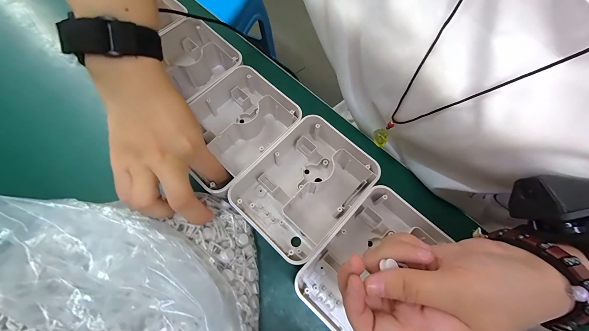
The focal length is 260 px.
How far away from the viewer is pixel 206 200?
247 mm

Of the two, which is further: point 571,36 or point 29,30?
point 29,30

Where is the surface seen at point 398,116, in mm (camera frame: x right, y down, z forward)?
(96, -46, 240)

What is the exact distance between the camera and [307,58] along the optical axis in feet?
4.074

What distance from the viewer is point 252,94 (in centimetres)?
32.2

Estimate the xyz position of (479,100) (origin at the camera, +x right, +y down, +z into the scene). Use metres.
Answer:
(0.127, -0.045, 0.177)

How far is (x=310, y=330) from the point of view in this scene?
0.237m

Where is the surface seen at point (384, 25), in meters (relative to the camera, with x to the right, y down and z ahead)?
(0.069, -0.107, 0.198)

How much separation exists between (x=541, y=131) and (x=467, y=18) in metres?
0.084

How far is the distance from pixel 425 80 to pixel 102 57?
0.791ft

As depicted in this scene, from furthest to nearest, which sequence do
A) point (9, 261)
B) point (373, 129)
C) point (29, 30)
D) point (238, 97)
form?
point (29, 30)
point (238, 97)
point (373, 129)
point (9, 261)

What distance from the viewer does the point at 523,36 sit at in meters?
0.150

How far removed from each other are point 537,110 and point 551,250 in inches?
3.40

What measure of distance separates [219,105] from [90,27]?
144 mm

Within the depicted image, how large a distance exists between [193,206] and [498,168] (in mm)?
230

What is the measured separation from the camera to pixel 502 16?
153mm

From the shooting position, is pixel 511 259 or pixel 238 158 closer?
pixel 511 259

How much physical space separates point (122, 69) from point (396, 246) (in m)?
0.235

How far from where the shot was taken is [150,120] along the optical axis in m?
0.201

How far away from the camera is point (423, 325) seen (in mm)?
145

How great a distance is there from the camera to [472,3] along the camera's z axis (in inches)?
6.28

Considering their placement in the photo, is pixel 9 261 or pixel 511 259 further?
pixel 9 261

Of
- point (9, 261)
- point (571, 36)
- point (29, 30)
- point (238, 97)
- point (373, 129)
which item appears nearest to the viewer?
point (571, 36)
